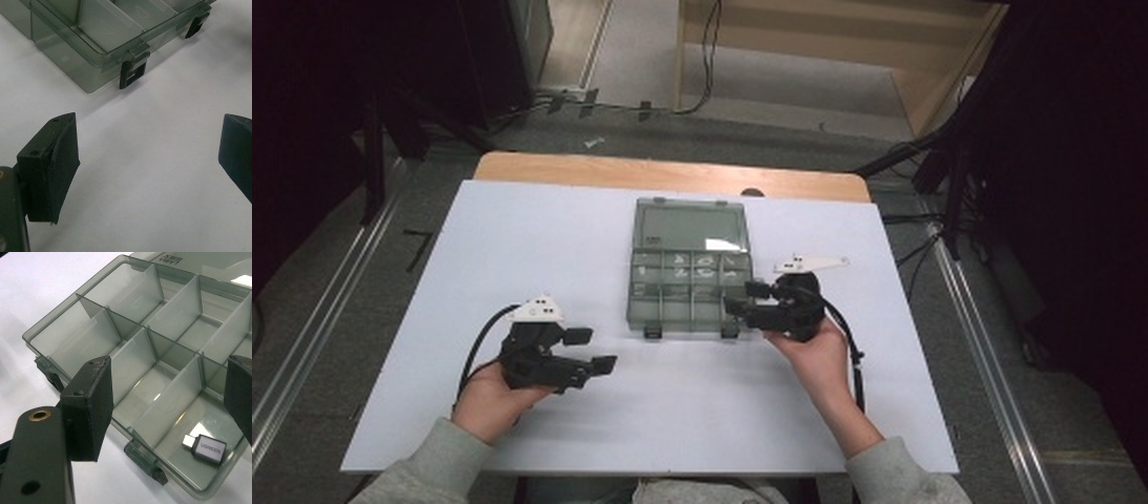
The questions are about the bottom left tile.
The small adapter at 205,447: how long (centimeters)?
It's about 2.6 cm long.
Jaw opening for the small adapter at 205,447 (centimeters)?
Something like 1.4 cm.
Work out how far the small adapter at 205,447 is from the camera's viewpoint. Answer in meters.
Maybe 0.143 m.
